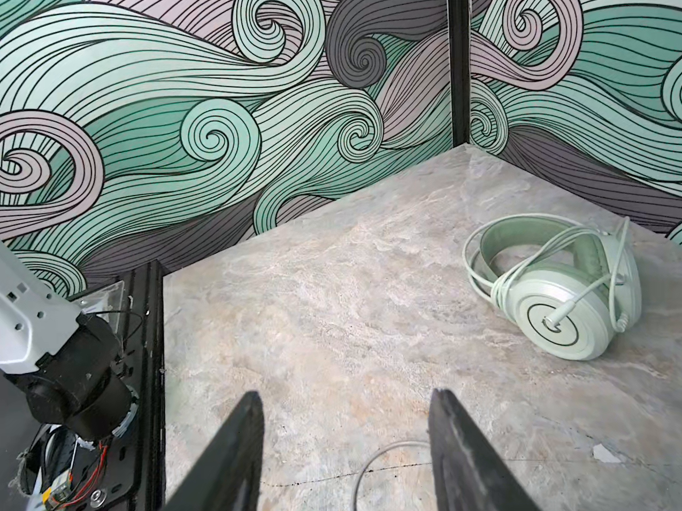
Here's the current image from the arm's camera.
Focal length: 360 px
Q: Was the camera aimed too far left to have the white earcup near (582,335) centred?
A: yes
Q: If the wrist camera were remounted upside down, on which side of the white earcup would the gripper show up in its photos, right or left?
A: right
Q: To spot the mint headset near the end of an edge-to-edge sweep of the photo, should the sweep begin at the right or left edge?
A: left
